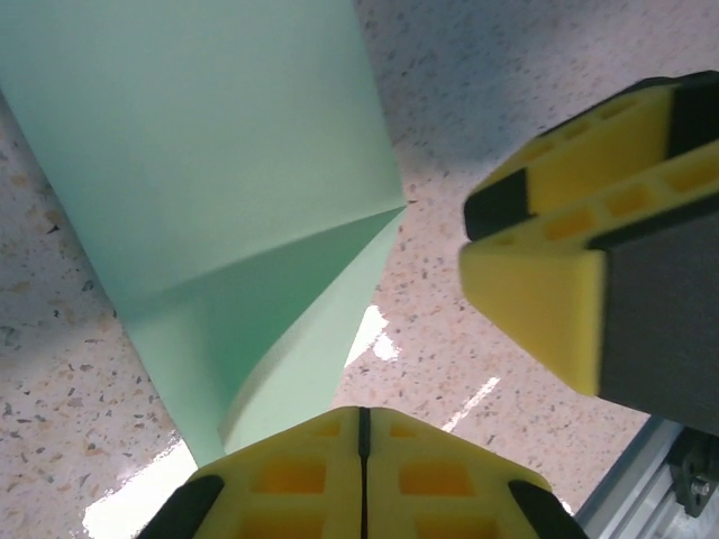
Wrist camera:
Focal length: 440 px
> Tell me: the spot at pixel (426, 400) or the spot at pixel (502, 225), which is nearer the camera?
spot at pixel (502, 225)
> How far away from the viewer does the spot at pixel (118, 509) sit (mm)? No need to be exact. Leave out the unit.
130
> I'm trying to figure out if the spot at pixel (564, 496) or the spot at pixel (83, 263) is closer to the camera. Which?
spot at pixel (83, 263)
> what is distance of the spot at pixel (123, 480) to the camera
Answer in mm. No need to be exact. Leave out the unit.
129
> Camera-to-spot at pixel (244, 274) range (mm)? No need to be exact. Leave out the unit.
142
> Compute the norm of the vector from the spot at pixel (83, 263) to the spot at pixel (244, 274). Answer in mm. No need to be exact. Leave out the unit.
45
